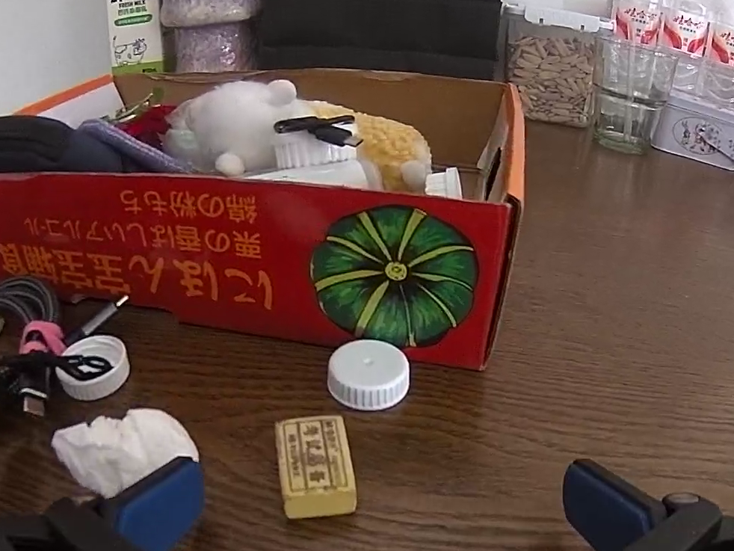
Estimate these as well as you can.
If the robot pushed the small gold bar-shaped block at pixel (x=311, y=446) sideways toward the white tissue at pixel (x=108, y=457), would it push to the left or right, as seen by the camera?
1: right
2: left
2
If the white tissue at pixel (x=108, y=457) stays put and the small gold bar-shaped block at pixel (x=311, y=446) is nudged sideways toward it, is the small gold bar-shaped block at pixel (x=311, y=446) nudged left or right?
1: right
2: left
2
